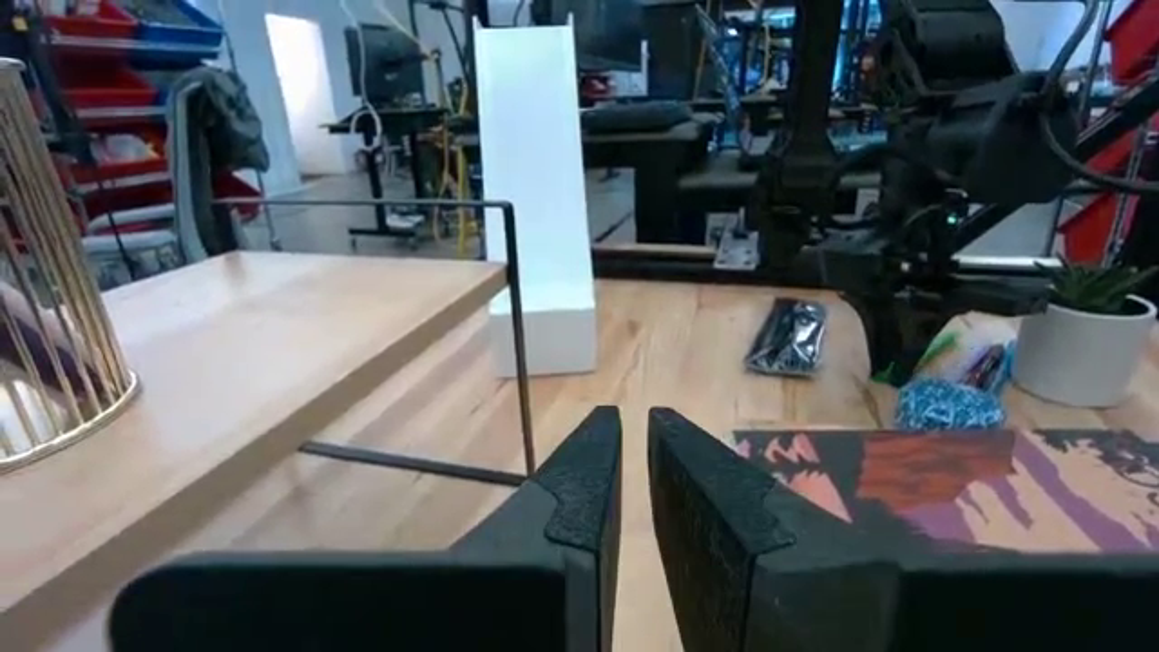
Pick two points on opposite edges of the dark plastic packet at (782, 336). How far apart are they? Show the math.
Physical size ≈ 5.8 cm
Opposite edges: (758, 333), (820, 342)
Apparent size = sqrt((820 - 758)^2 + (342 - 333)^2) = 63 px
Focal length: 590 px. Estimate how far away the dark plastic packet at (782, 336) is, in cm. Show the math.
Depth = focal length * physical size / apparent size = 590 * 5.8 / 63 = 54.3 cm
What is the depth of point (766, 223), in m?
0.691
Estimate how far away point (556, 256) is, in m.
0.527
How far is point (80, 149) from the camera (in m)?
2.289
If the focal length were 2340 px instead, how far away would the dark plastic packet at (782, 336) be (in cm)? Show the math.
Depth = focal length * physical size / apparent size = 2340 * 5.8 / 63 = 215.4 cm
